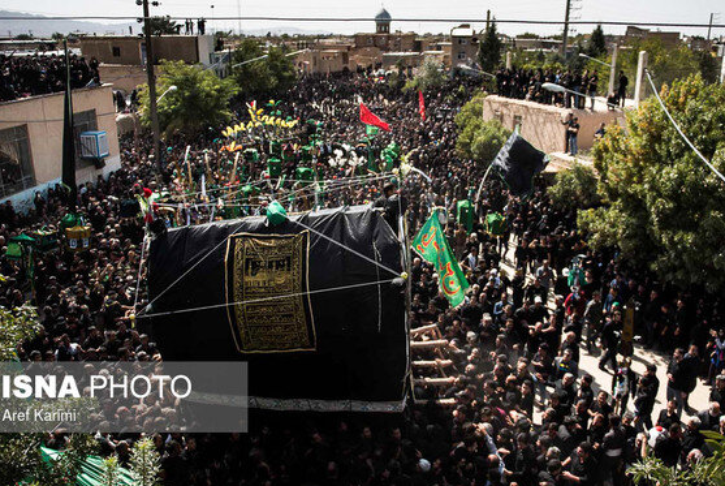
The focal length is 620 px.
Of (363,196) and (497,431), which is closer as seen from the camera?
(497,431)

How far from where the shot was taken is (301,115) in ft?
123

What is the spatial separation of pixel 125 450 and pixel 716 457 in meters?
6.66

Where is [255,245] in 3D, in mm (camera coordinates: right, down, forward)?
(-1532, 36, 8913)

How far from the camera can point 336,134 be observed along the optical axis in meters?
31.0

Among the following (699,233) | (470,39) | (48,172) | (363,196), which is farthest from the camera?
(470,39)

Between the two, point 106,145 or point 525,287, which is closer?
point 525,287

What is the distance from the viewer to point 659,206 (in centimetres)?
1230

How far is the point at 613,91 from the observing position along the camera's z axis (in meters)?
24.6

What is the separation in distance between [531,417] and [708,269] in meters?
5.67

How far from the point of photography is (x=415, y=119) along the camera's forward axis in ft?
118

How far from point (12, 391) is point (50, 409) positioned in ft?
1.11

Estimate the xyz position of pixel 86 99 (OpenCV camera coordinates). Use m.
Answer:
(-11.99, -6.23, 27.02)

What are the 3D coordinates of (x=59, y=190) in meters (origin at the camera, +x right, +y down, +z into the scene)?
(-11.15, -1.92, 22.92)

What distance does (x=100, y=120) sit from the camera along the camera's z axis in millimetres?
28246

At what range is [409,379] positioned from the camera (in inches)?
355

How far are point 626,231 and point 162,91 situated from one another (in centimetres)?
2798

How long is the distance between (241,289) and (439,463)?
3.55 meters

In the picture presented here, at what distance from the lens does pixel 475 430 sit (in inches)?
313

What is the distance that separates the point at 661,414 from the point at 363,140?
690 inches

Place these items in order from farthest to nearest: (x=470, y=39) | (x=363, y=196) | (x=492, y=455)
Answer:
(x=470, y=39) > (x=363, y=196) > (x=492, y=455)

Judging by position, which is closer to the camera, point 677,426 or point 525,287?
point 677,426

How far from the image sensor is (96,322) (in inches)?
468
